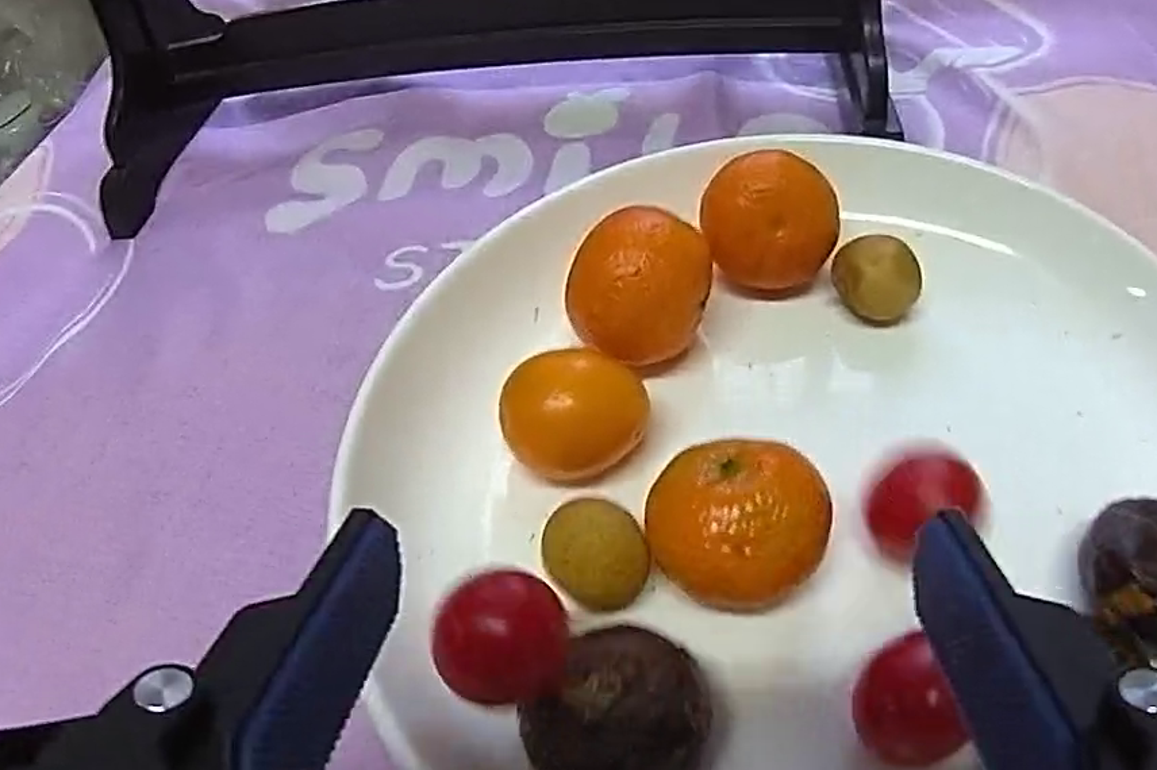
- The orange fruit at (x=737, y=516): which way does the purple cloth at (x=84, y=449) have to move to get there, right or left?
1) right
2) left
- 1)
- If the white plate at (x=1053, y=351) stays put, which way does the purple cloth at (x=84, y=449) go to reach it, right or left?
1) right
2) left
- 1)
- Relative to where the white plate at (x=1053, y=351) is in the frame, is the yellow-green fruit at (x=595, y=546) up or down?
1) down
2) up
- 1)
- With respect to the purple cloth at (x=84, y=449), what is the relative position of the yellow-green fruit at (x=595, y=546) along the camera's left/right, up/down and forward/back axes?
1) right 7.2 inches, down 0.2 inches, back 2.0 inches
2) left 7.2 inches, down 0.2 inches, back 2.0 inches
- 1)
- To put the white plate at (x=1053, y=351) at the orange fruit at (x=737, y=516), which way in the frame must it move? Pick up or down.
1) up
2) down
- 2)
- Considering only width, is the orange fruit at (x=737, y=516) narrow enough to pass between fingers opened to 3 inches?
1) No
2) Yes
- 2)
